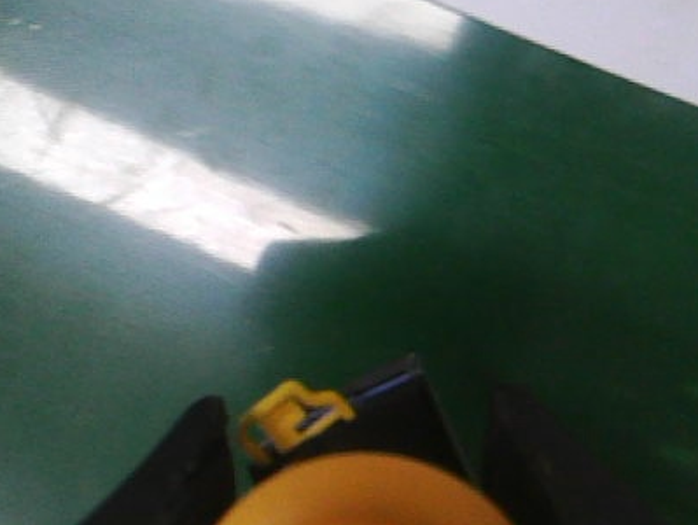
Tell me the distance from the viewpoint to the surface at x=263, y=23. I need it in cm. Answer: 17.9 cm.
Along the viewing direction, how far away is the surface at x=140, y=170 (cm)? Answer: 18.0 cm.
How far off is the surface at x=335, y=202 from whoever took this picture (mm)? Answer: 180 mm.
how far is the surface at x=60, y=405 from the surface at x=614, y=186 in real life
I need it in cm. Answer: 12.4 cm.
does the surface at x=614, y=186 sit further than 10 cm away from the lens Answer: Yes.
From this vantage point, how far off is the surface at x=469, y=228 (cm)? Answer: 17.9 cm.
